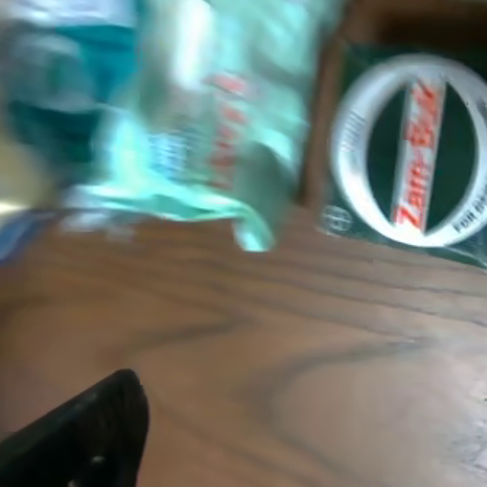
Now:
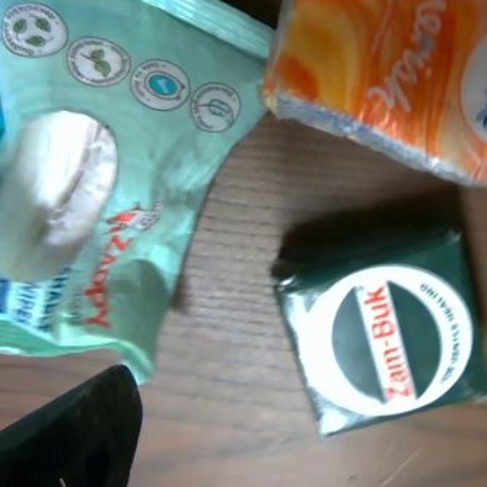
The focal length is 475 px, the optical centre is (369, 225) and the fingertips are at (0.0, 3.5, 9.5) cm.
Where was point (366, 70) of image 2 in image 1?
out of view
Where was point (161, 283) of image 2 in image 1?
[279, 167]
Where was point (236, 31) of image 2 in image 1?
out of view
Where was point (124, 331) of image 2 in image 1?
[244, 198]
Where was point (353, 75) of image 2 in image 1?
out of view
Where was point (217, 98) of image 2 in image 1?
out of view
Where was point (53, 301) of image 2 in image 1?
[187, 157]
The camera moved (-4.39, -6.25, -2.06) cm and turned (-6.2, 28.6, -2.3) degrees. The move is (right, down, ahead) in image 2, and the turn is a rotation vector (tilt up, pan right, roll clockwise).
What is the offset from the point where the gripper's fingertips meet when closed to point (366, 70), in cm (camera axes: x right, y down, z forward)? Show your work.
In image 1: out of view, so can't triangulate
Depth by eye ≈ 11.9 cm
Right of the camera = (x - centre x) × depth / focal length = (366 - 369) × 11.9 / 475 = -0.1 cm
Down from the camera = (y - centre y) × depth / focal length = (70 - 225) × 11.9 / 475 = -3.9 cm
Offset = (right, down, depth) - fingertips = (-0.1, -3.9, 11.9) - (0.0, 3.5, 9.5) = (-0.1, -7.4, 2.4) cm
Would the fingertips close on that exact spot? no
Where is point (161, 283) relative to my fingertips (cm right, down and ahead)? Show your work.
In image 1: (279, 167)
Lens distortion: small
With the camera's turn undone = (279, 167) rotated by (6.2, -28.6, 2.3) degrees = (-22, 79)
Shift in y = 79 - 283 = -204 px
Pixels from centre = 79 - 225 = -146 px
Depth = (focal length × move down - pixels from centre × move ahead) / shift = (475 × (-6.25) - (-146) × (-2.06)) / (-204) = (-2968.75 - 300.76) / (-204) = -3269.51 / (-204) = 16.0 cm
Right of the camera = (x - centre x) × depth / focal length = (161 - 369) × 16.0 / 475 = -7.0 cm
Down from the camera = (y - centre y) × depth / focal length = (283 - 225) × 16.0 / 475 = 2.0 cm
Offset = (right, down, depth) - fingertips = (-7.0, 2.0, 16.0) - (0.0, 3.5, 9.5) = (-7.0, -1.5, 6.5) cm
Would the fingertips close on that exact spot? no
